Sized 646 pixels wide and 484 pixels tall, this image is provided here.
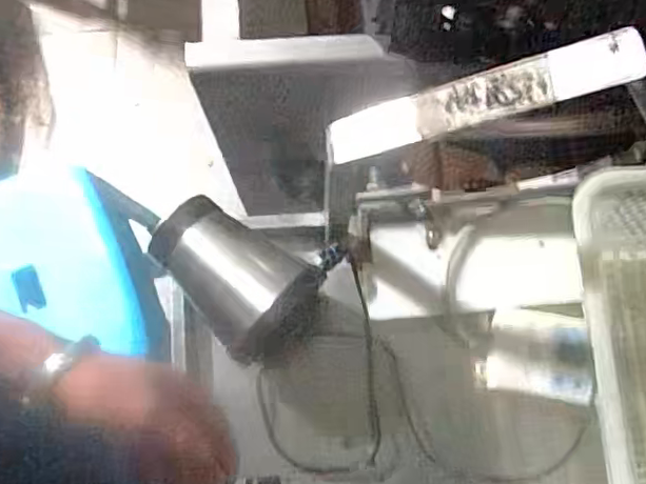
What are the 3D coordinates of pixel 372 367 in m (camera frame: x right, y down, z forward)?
(0.045, 0.115, 0.560)

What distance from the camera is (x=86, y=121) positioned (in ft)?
4.642

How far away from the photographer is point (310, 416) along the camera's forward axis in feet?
1.785

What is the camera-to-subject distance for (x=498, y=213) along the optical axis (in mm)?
586

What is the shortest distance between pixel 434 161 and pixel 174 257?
10.56 inches

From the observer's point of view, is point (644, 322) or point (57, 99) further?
point (57, 99)

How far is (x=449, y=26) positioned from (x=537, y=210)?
7.53 inches

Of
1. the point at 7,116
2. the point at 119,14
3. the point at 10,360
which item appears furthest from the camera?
the point at 119,14

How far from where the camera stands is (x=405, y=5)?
0.520 m

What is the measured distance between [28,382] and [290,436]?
23.5cm

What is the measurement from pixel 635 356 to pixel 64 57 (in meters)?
1.331

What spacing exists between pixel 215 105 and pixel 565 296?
0.436 metres

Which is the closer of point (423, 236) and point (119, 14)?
point (423, 236)

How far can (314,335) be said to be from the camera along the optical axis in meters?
0.562

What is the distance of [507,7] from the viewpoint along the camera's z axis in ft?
1.727

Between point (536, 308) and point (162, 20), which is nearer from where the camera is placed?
point (536, 308)

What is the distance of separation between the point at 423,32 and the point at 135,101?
1014 millimetres

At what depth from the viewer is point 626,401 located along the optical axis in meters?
0.542

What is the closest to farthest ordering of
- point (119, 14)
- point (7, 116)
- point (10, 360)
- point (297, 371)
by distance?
point (10, 360) → point (297, 371) → point (7, 116) → point (119, 14)

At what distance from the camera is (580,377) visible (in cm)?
53.9

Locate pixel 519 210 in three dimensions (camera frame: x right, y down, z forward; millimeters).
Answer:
(188, -30, 587)

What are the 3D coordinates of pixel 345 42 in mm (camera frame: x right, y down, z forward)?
(23, -206, 635)

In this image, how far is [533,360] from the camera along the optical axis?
0.554m
